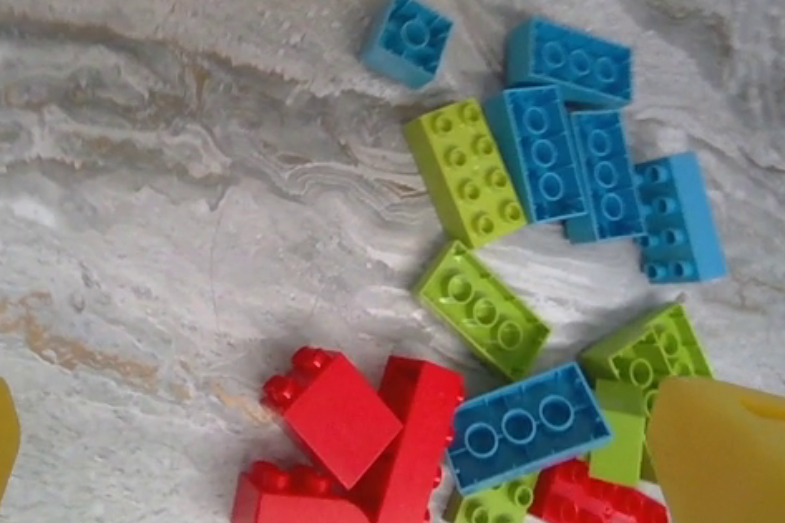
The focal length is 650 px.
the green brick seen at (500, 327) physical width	30mm
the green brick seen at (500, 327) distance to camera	290mm
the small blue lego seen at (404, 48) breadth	35mm
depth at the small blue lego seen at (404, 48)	292mm
